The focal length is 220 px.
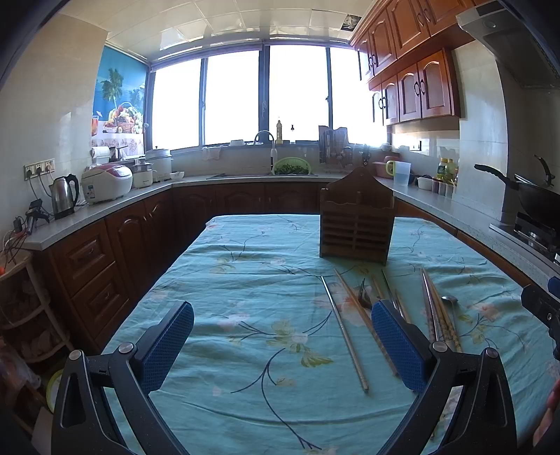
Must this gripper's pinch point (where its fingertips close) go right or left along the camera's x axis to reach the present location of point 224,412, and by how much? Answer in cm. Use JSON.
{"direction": "left", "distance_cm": 5.5}

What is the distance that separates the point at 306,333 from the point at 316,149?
6.468 ft

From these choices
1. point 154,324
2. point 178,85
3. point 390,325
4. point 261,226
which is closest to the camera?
point 390,325

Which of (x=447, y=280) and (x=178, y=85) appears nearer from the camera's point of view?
(x=447, y=280)

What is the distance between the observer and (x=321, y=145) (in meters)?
1.813

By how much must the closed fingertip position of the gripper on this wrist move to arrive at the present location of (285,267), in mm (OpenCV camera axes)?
(5, 18, 284)

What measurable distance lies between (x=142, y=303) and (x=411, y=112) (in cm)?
173.9

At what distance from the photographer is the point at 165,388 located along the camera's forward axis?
167 mm

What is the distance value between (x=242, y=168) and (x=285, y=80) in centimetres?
107.1

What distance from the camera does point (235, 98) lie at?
6.263 ft

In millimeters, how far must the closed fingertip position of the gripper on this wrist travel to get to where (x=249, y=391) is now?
132

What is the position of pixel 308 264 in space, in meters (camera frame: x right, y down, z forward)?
(0.051, 0.049, 0.428)

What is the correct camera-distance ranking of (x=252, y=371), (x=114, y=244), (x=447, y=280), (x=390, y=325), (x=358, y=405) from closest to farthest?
(x=390, y=325) → (x=358, y=405) → (x=252, y=371) → (x=447, y=280) → (x=114, y=244)

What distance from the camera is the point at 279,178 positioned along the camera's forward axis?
4.731ft

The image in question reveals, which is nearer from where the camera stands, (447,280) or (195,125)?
(447,280)

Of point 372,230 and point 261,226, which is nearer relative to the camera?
point 372,230

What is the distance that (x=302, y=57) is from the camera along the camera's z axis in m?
1.701

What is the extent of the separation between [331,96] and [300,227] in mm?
1992

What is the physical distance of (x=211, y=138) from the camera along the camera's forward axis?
207.6cm

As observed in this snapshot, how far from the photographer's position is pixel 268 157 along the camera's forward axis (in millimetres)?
1982

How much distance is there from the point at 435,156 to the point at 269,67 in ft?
5.972

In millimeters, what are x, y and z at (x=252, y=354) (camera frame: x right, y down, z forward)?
(-35, 134, 228)

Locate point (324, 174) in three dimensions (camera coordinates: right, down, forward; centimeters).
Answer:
(33.6, -52.4, 167.9)

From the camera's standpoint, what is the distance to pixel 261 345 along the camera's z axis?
0.240 m

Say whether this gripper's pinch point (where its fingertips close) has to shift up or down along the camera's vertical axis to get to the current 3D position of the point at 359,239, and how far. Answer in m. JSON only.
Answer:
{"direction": "up", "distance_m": 0.035}

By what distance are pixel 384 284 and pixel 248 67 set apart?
2436 mm

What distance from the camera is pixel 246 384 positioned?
186 mm
